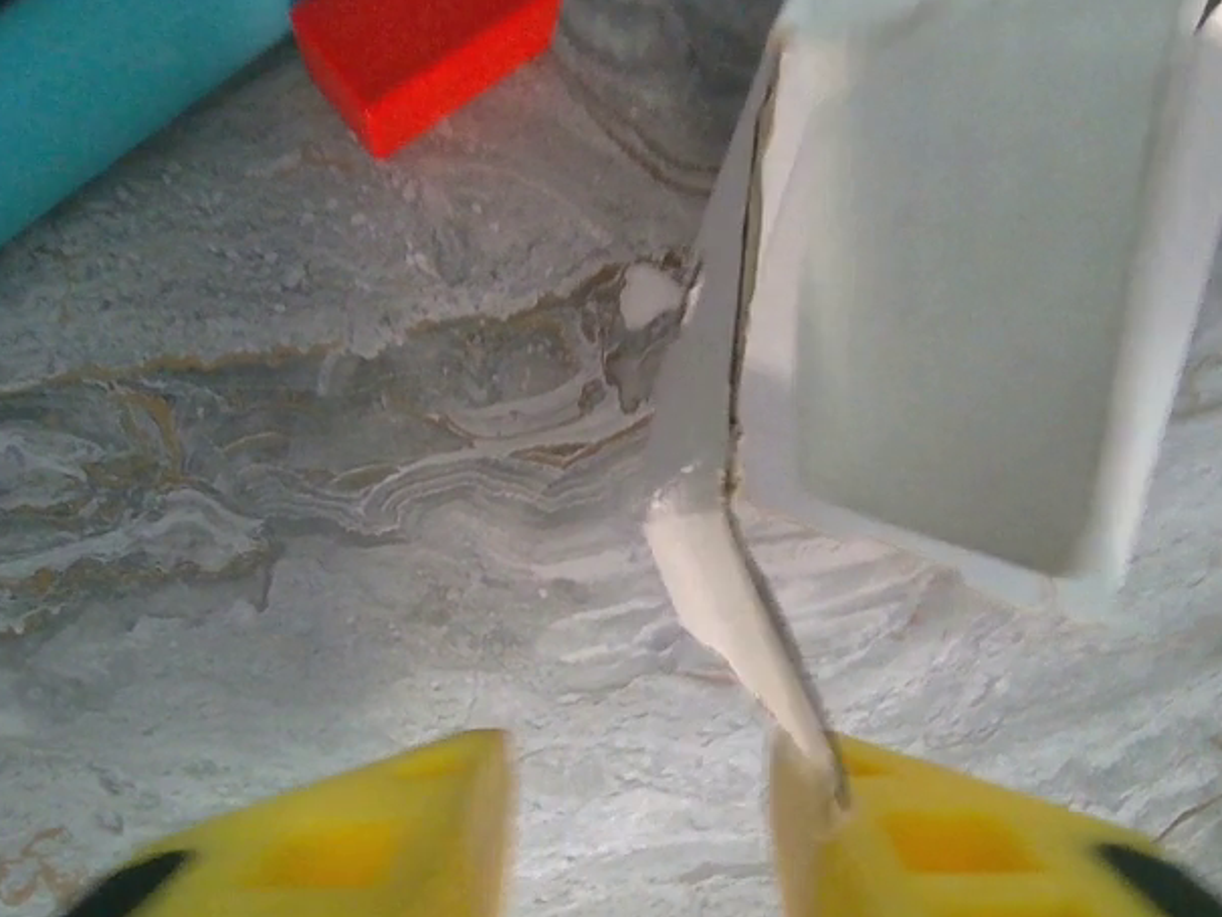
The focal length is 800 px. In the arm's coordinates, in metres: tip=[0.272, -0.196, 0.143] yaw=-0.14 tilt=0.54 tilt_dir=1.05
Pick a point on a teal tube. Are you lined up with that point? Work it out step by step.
Teal tube: at (79, 69)
Spot straight below the gripper: (534, 626)
Gap right in the picture ≈ -0.103 m
Gap up in the picture ≈ 0.127 m
Picture right, in the arm's axes = (cos(yaw), sin(yaw)) = (cos(-0.14), sin(-0.14)) = (0.990, -0.140)
Picture up, in the arm's axes = (-sin(yaw), cos(yaw)) = (0.140, 0.990)
Move = gap right × picture right + gap up × picture up = -0.103 × (0.990, -0.140) + 0.127 × (0.140, 0.990) = (-0.084, 0.140) m
Target = tip + move = (0.272, -0.196) + (-0.084, 0.140) = (0.188, -0.056) m
Distance to move = √((-0.084)² + 0.140²) = 0.163 m
Lined up (within 0.02 m)? 0.163 ≥ 0.02, so no
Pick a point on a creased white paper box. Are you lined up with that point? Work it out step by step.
Creased white paper box: at (994, 168)
Spot straight below the gripper: (534, 626)
Gap right in the picture ≈ 0.144 m
Gap up in the picture ≈ 0.139 m
Picture right, in the arm's axes = (cos(yaw), sin(yaw)) = (cos(-0.14), sin(-0.14)) = (0.990, -0.140)
Picture up, in the arm's axes = (-sin(yaw), cos(yaw)) = (0.140, 0.990)
Move = gap right × picture right + gap up × picture up = 0.144 × (0.990, -0.140) + 0.139 × (0.140, 0.990) = (0.162, 0.117) m
Target = tip + move = (0.272, -0.196) + (0.162, 0.117) = (0.434, -0.079) m
Distance to move = √(0.162² + 0.117²) = 0.200 m
Lined up (within 0.02 m)? 0.200 ≥ 0.02, so no
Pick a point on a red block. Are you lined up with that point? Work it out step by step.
Red block: at (398, 57)
Spot straight below the gripper: (534, 626)
Gap right in the picture ≈ -0.036 m
Gap up in the picture ≈ 0.138 m
Picture right, in the arm's axes = (cos(yaw), sin(yaw)) = (cos(-0.14), sin(-0.14)) = (0.990, -0.140)
Picture up, in the arm's axes = (-sin(yaw), cos(yaw)) = (0.140, 0.990)
Move = gap right × picture right + gap up × picture up = -0.036 × (0.990, -0.140) + 0.138 × (0.140, 0.990) = (-0.016, 0.142) m
Target = tip + move = (0.272, -0.196) + (-0.016, 0.142) = (0.256, -0.054) m
Distance to move = √((-0.016)² + 0.142²) = 0.143 m
Lined up (within 0.02 m)? 0.143 ≥ 0.02, so no
